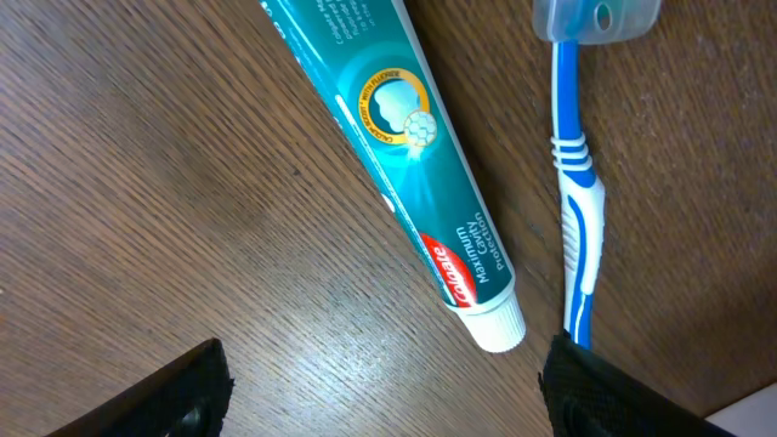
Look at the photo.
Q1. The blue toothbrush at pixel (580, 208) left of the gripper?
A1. No

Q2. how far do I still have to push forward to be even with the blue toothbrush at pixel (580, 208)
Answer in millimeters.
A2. About 26 millimeters.

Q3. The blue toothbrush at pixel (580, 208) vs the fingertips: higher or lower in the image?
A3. Higher.

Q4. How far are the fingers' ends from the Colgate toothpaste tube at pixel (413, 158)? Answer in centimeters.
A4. 5 centimeters.

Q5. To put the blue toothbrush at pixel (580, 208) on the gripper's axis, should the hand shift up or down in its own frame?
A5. Up.

